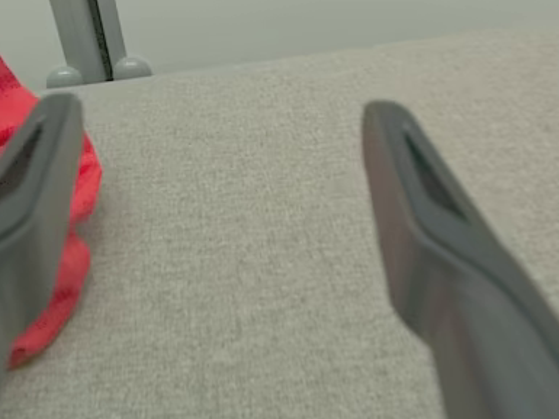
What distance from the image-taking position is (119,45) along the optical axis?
2.348ft

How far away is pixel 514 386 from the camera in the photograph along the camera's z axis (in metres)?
0.072

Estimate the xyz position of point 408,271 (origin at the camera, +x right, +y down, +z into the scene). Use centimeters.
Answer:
(1.5, 0.7, 8.8)

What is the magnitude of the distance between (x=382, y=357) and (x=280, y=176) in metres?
0.107

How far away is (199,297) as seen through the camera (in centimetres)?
26.7

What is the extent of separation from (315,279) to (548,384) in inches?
7.93

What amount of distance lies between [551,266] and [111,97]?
261mm

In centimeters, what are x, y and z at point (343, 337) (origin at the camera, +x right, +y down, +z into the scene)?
(2.1, 4.1, 25.1)

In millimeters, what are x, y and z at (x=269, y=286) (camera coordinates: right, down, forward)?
(-4, 27, 270)

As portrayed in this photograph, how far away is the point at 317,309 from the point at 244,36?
19.97 inches

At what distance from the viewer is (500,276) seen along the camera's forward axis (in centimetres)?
8.0

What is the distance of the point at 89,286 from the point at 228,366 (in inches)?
2.61

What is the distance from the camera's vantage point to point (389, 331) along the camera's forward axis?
9.91 inches

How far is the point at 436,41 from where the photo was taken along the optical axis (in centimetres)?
43.9

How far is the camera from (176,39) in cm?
71.5

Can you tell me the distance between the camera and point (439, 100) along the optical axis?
372mm

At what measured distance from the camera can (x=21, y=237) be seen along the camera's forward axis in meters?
0.080
